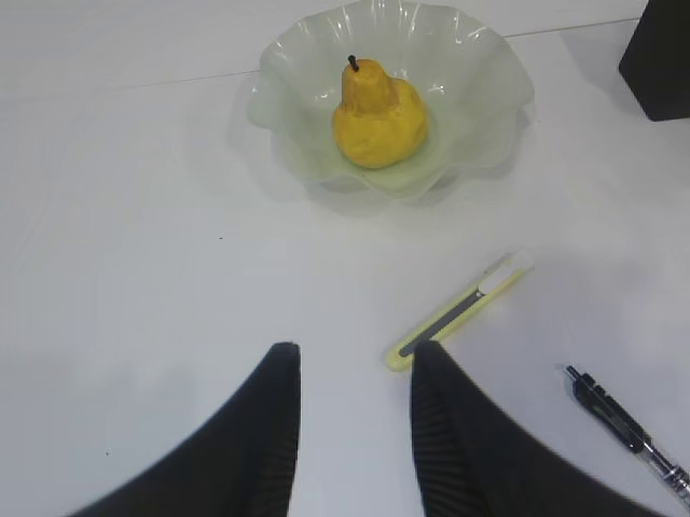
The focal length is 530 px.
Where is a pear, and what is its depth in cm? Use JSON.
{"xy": [380, 119], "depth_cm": 39.0}
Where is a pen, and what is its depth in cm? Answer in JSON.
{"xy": [588, 392], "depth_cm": 32.3}
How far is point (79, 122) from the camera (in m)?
0.484
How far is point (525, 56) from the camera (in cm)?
50.4
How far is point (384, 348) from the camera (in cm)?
35.2
